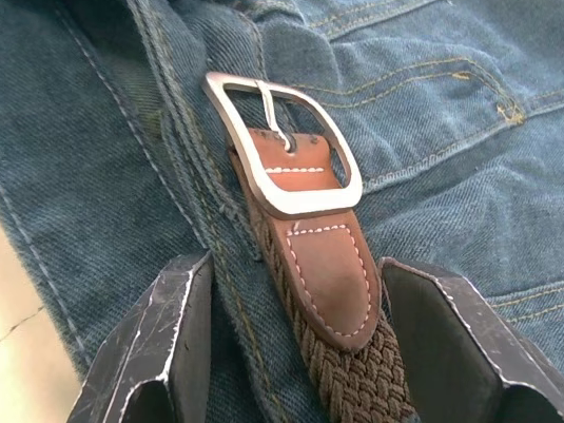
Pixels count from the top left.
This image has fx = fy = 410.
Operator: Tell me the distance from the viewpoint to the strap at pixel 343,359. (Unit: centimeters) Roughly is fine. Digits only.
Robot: 10
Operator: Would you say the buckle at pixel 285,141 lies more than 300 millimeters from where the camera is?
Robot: No
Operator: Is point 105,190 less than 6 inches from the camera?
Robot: Yes
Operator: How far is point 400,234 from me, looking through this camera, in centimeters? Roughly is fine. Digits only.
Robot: 13
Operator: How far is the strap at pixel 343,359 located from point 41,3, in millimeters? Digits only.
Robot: 128
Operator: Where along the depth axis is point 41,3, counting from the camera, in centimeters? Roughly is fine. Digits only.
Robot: 12
